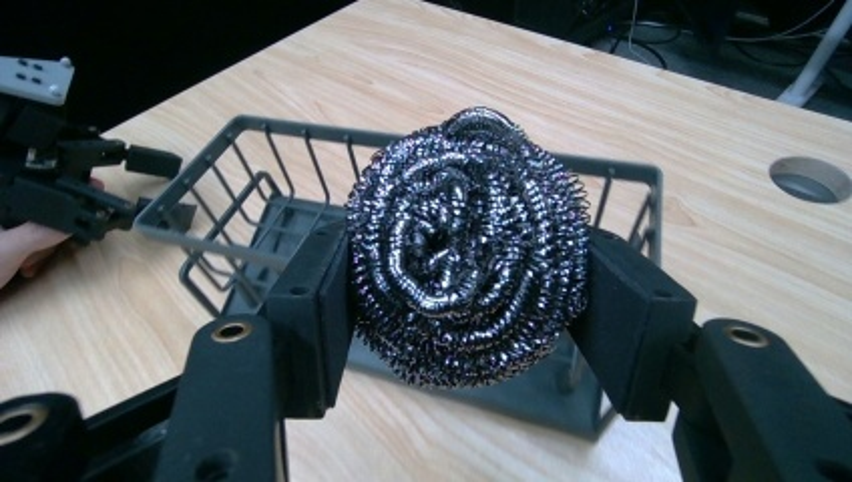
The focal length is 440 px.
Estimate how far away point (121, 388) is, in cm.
26.6
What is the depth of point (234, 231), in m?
0.34
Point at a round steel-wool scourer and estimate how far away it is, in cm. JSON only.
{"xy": [469, 217], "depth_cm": 8.2}
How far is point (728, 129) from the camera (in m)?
0.35
